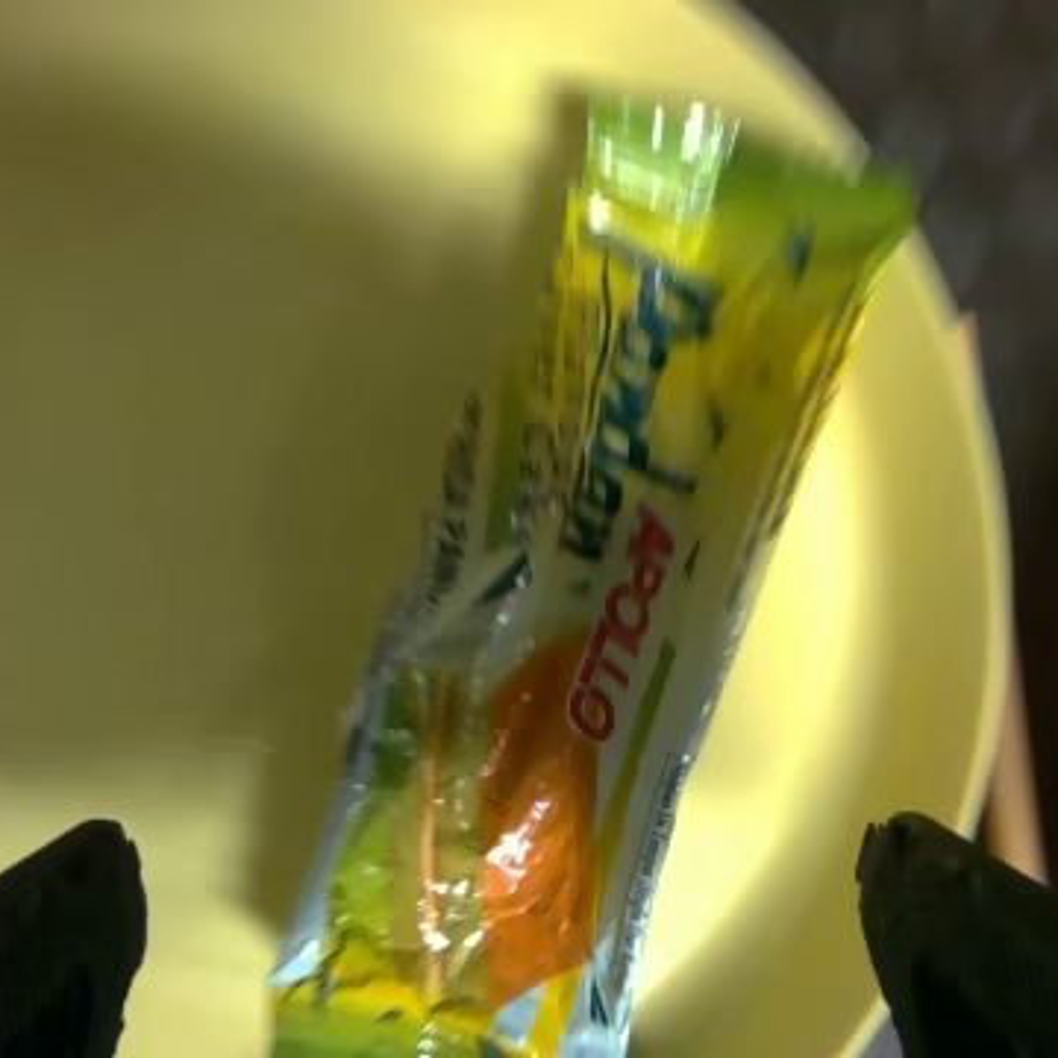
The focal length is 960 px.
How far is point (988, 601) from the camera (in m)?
0.130
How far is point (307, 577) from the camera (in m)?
0.135
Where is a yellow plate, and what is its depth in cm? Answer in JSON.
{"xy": [33, 295], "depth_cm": 12.9}
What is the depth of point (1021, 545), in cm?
15.5
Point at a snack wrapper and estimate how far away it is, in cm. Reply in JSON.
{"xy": [621, 459], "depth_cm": 12.5}
